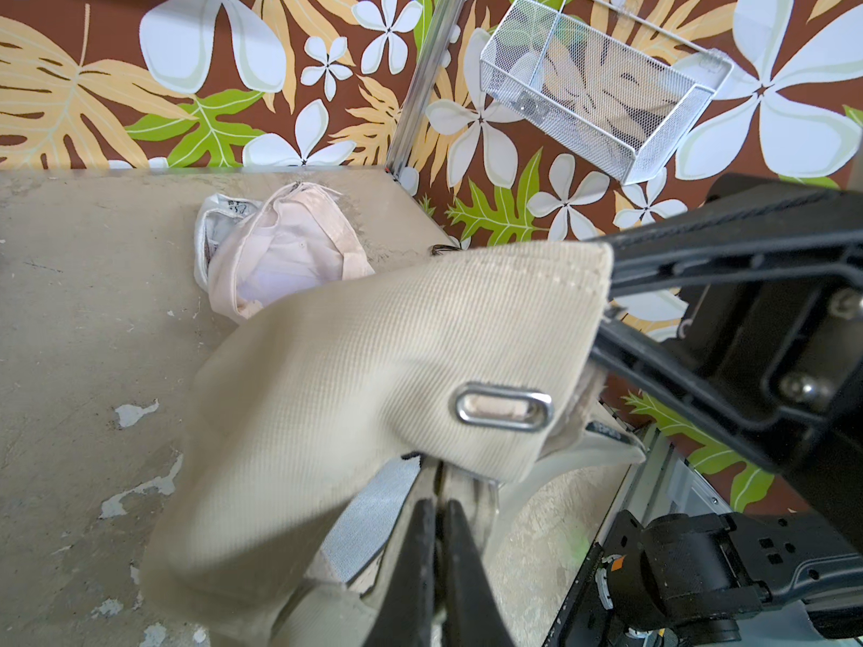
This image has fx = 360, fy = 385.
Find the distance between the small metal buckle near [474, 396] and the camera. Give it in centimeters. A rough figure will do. Roughly 8 cm.
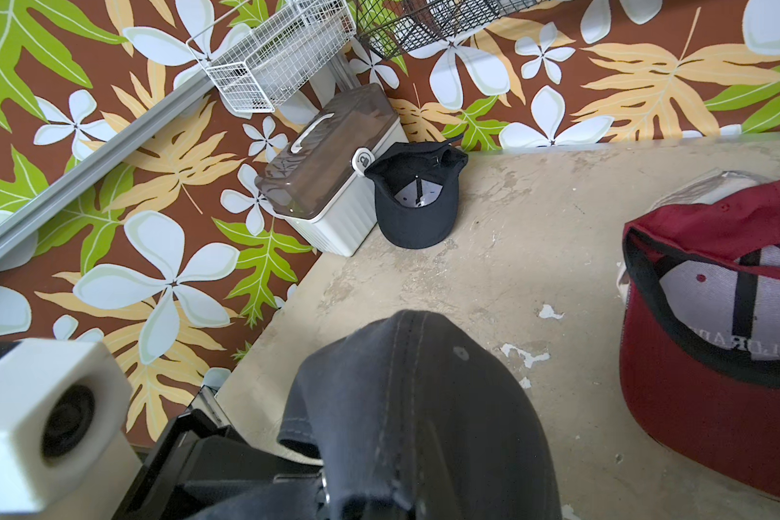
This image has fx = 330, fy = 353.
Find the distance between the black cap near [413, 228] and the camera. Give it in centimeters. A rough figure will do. Roughly 64 cm.
